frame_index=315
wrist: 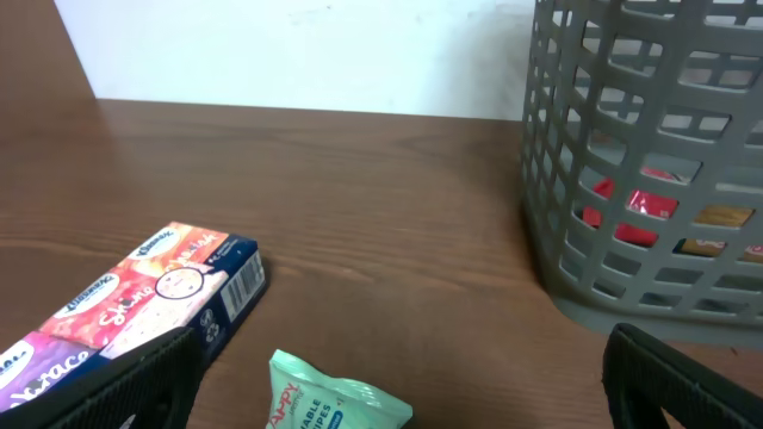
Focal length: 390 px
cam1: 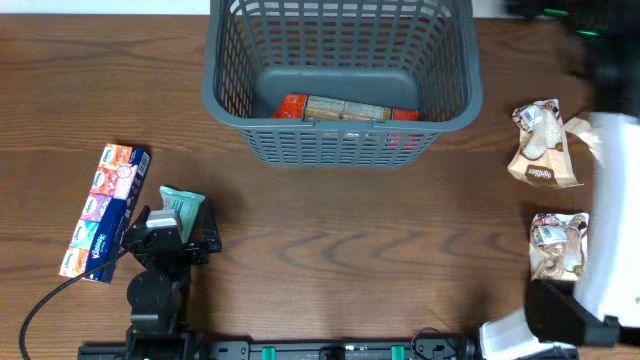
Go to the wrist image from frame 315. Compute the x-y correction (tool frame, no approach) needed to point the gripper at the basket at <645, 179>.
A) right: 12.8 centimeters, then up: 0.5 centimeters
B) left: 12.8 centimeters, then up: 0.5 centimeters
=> A)
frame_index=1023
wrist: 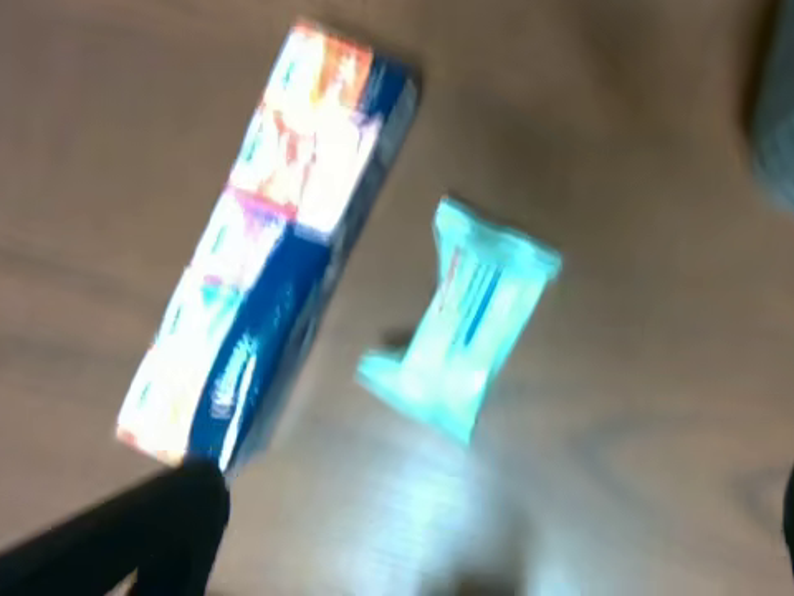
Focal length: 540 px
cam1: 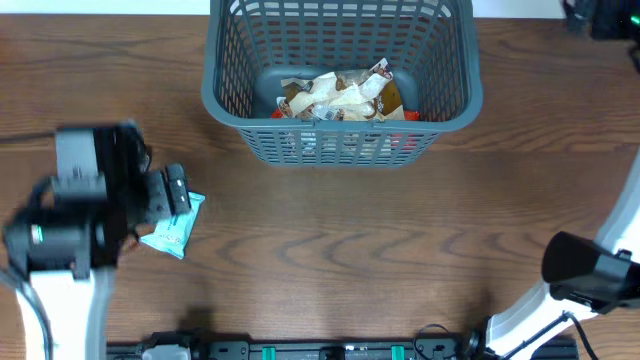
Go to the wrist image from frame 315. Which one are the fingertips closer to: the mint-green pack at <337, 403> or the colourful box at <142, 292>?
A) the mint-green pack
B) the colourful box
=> A)
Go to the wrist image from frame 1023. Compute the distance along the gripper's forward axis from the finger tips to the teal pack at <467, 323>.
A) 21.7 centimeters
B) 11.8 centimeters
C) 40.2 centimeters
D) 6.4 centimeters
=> A)
